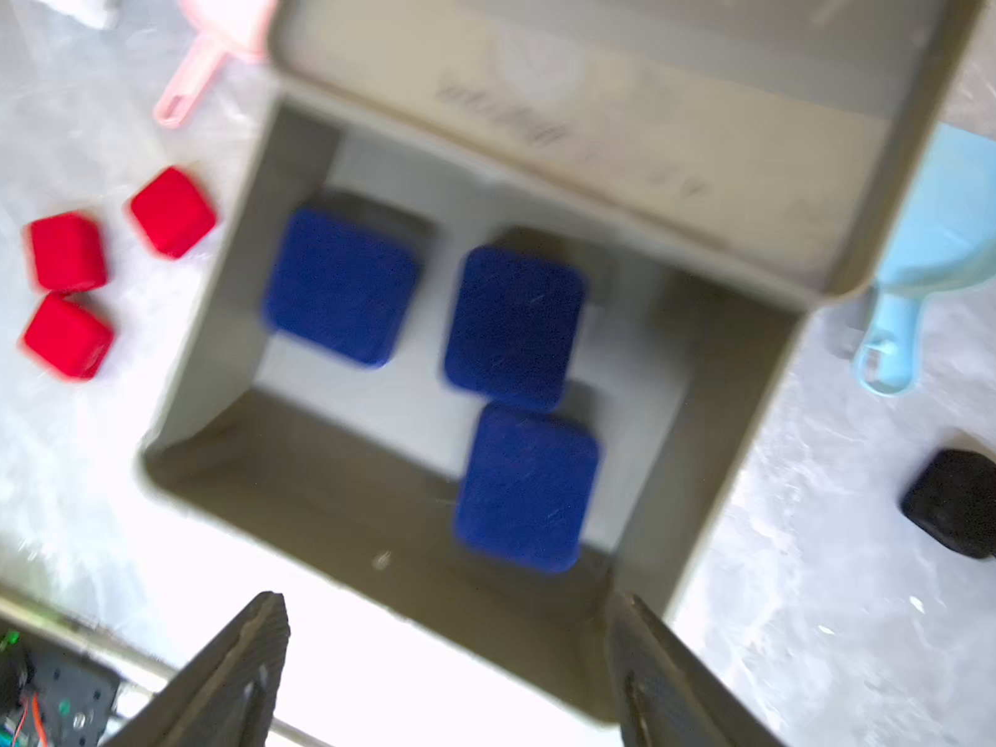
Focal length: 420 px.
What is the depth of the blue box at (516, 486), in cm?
17.1
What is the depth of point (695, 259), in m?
0.131
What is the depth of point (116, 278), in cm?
37.8
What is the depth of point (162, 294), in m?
0.374
